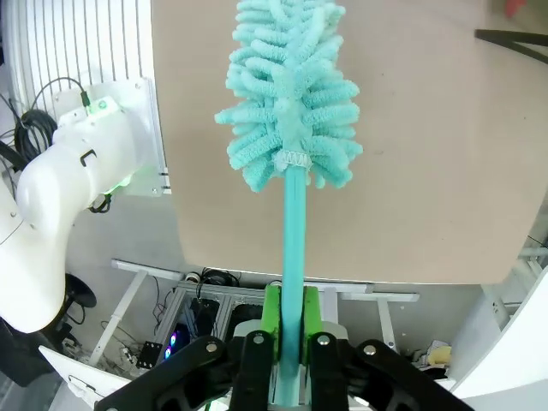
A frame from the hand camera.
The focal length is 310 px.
Between point [87, 346] and point [448, 200], the nearer to the camera turns out to be point [448, 200].
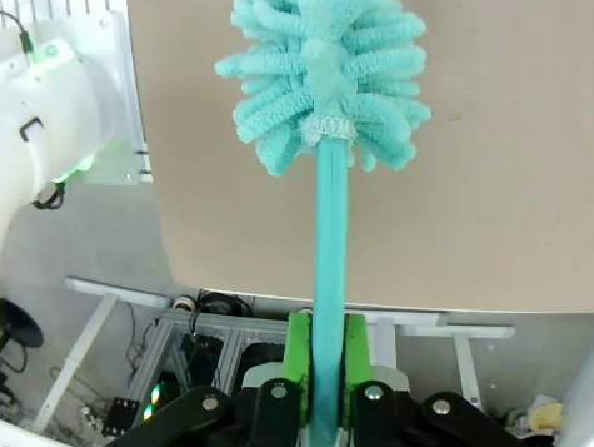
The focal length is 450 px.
Between point [335, 130] and point [583, 435], the nearer to the camera turns out to be point [335, 130].
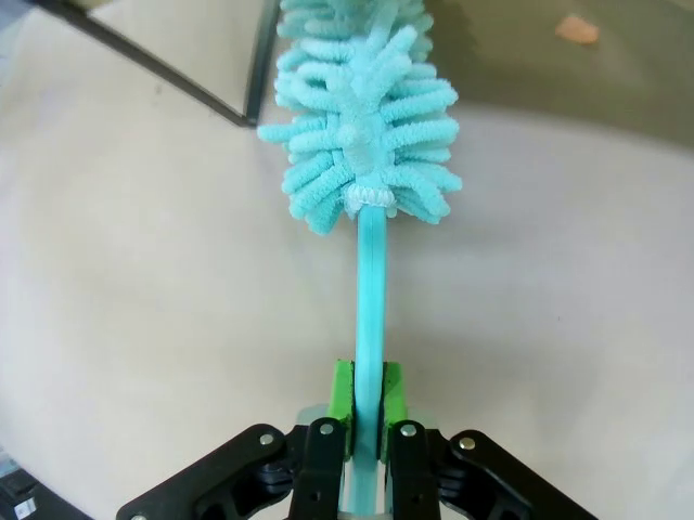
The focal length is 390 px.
Between point [260, 172] and point [48, 329], the nearer to the camera turns out to be point [260, 172].
